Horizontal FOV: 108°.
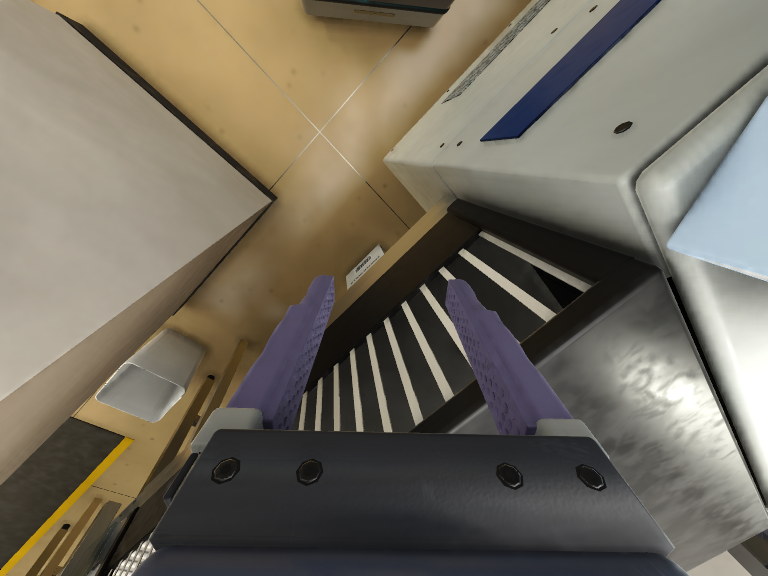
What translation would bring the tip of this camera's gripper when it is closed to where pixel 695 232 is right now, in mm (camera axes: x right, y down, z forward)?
(189, -36, 6)

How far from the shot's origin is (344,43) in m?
1.054

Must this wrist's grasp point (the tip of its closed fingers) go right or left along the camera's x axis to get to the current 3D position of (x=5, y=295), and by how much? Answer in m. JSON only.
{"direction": "left", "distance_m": 0.352}

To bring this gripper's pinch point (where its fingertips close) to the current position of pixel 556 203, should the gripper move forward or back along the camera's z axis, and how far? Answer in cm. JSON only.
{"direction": "forward", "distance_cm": 11.5}

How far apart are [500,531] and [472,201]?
1.766 ft

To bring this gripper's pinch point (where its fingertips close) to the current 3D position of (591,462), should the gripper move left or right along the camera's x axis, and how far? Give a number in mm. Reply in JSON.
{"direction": "right", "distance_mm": 37}

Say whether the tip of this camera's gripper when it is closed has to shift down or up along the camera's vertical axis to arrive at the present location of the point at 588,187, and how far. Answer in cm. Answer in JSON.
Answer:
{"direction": "up", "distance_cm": 8.1}

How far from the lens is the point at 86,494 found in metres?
1.783

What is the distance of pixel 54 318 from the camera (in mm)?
274

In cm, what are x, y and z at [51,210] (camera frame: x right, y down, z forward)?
(-42.2, -9.8, 35.6)

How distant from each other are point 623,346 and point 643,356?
3.0 centimetres

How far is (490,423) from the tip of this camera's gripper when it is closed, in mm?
176

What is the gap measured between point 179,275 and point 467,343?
1.820 feet

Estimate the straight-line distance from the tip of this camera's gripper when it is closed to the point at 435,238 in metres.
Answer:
0.387

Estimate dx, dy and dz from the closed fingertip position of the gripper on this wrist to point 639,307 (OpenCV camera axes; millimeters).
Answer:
(200, 14, 56)

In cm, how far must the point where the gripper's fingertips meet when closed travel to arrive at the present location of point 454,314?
4.0

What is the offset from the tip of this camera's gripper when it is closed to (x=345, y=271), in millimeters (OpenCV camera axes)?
(-201, -86, 1268)

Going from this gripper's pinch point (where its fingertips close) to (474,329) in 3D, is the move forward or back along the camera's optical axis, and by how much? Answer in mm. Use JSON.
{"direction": "back", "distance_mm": 50}

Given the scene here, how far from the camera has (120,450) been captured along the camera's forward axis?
167.4 cm

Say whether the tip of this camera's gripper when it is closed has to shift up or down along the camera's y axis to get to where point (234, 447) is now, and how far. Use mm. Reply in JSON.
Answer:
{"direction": "down", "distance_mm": 30}
